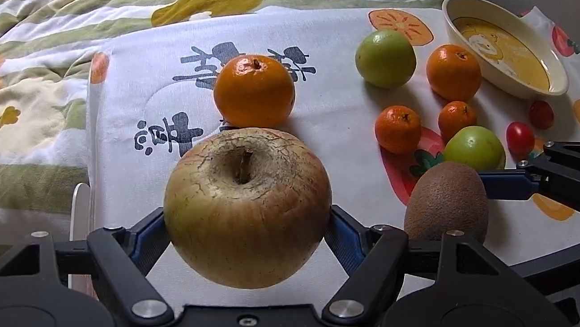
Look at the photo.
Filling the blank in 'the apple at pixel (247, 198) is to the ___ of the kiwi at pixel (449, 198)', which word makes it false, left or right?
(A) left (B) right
(B)

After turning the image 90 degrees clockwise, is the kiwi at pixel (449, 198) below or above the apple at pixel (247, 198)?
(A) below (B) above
(A)

